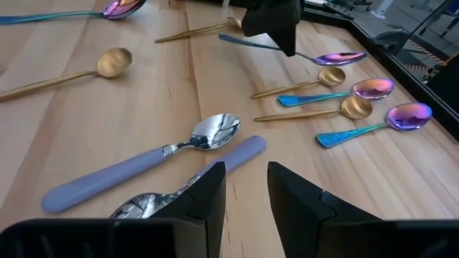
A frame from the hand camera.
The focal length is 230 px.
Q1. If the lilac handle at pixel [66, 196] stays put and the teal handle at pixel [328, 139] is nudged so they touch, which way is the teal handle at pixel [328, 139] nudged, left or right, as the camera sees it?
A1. left

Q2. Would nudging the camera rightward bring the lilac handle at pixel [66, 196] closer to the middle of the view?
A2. no

